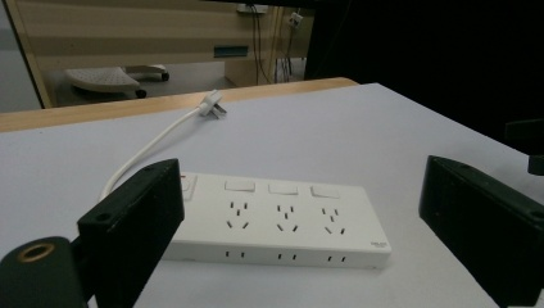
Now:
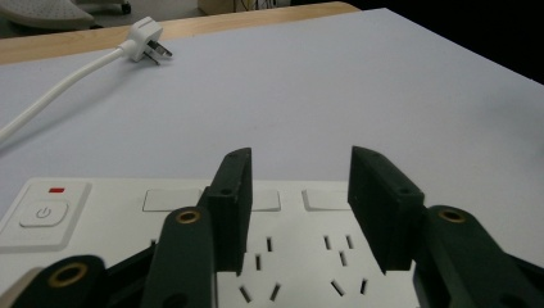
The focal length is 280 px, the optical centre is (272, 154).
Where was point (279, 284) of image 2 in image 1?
[297, 225]
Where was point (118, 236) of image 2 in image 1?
[215, 198]
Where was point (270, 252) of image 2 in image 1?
[292, 212]
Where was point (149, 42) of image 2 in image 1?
[214, 105]
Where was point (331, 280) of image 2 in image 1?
[325, 226]
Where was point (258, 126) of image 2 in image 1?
[283, 157]
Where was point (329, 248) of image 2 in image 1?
[324, 213]
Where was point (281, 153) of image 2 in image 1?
[298, 172]
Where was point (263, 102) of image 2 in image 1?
[286, 143]
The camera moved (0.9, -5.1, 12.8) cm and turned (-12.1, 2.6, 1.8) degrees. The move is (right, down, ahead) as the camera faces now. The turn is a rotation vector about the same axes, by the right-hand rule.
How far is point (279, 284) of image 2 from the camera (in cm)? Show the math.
Same point in image 1: (297, 225)
Lens distortion: small
With the camera's turn undone = (297, 225) rotated by (12.1, -2.6, -1.8) degrees = (285, 164)
Parallax in y = 164 - 284 = -120 px
Pixels from centre = 164 - 154 = 10 px
Depth = (focal length * move down - pixels from centre * move ahead) / parallax = (280 * (-5.1) - 10 * 12.8) / (-120) = (-1428 - 128) / (-120) = -1556 / (-120) = 13.0 cm
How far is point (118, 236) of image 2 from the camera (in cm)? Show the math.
Same point in image 1: (215, 198)
Lens distortion: small
With the camera's turn undone = (215, 198) rotated by (12.1, -2.6, -1.8) degrees = (203, 141)
Parallax in y = 141 - 236 = -95 px
Pixels from centre = 141 - 154 = -13 px
Depth = (focal length * move down - pixels from centre * move ahead) / parallax = (280 * (-5.1) - (-13) * 12.8) / (-95) = (-1428 - (-166.4)) / (-95) = -1261.6 / (-95) = 13.3 cm
